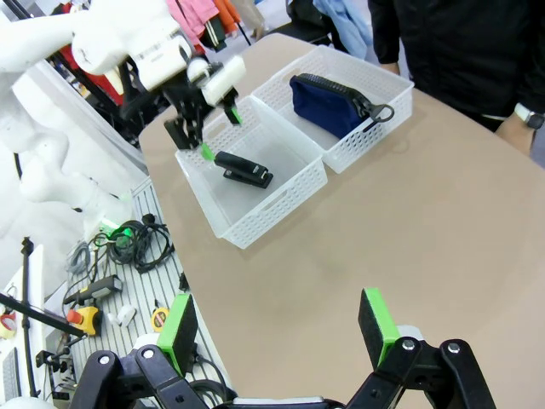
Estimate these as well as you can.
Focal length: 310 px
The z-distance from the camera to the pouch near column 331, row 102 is 532 mm.
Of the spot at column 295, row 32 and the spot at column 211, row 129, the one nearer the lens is the spot at column 211, row 129.
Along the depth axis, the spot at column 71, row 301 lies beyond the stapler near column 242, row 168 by 245 mm.
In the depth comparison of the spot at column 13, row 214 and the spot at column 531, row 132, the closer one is the spot at column 531, row 132.
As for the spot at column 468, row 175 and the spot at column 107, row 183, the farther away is the spot at column 107, row 183.
